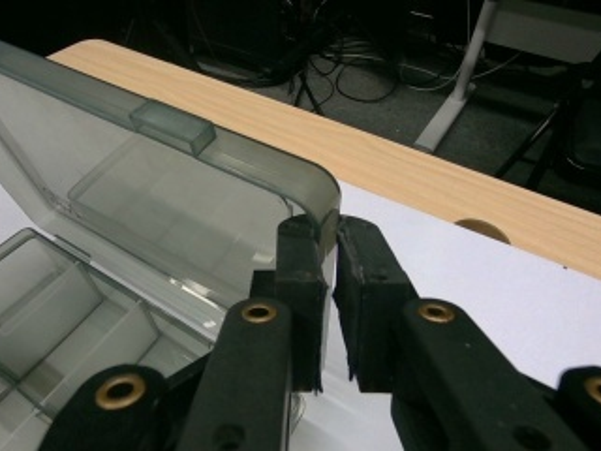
1. which one closer to camera, point column 534, row 295 or point column 483, row 104?
Point column 534, row 295.
2. Which is closer: point column 265, row 59, point column 442, row 286?
Point column 442, row 286.
3. How much further from the camera does point column 440, row 79 appear to be than point column 365, row 145?
1.25 metres.
4. How far is point column 461, row 108 from me, looking through this camera?
1.51 metres.
5. How far off is point column 365, row 145 from point column 483, row 104?
1.39 metres.
